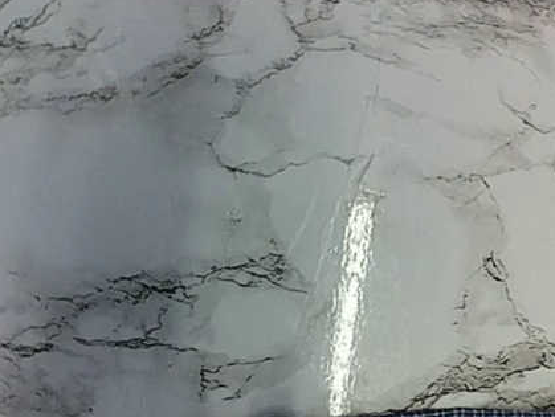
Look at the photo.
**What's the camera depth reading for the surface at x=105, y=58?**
170 mm

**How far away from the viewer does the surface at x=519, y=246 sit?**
170 mm

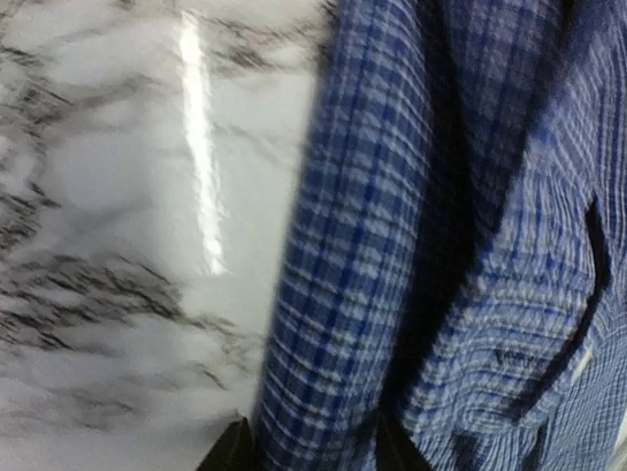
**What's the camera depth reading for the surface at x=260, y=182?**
89 mm

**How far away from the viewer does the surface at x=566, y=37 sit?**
85 mm

